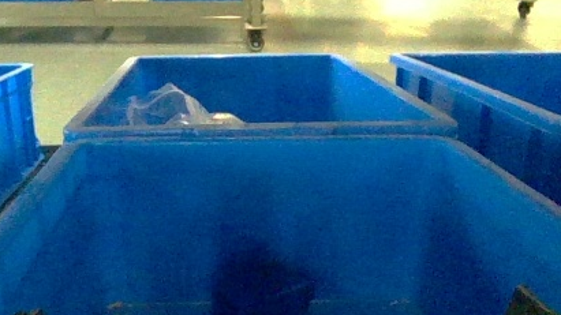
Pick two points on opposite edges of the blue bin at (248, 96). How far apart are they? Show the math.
Real span ≈ 33.9 cm
Endpoints: (94, 98), (406, 94)
Apparent span = √((406 - 94)² + (98 - 94)²) = 312 px
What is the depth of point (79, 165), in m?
0.433
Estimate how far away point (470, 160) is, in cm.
40.3
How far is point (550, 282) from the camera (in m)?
0.308
